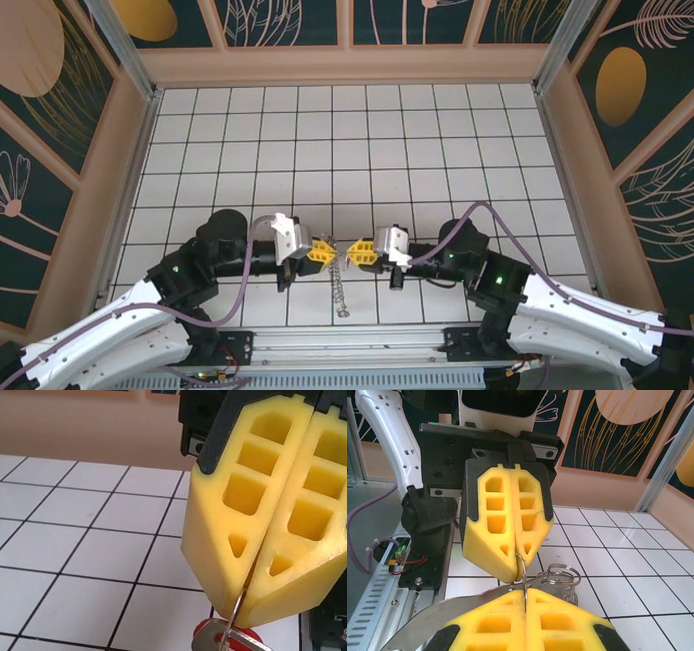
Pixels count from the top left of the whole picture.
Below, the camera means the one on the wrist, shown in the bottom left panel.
(1) depth from camera for pixel (x=58, y=448)
[centimetres] A rough figure will do.
Solution: 83
(2) Guess how far pixel (x=138, y=607) is from the lens. [centimetres] A rough figure will do.
Solution: 45
(3) the depth at pixel (x=22, y=532), in centimetres? A rough figure will do.
Solution: 58
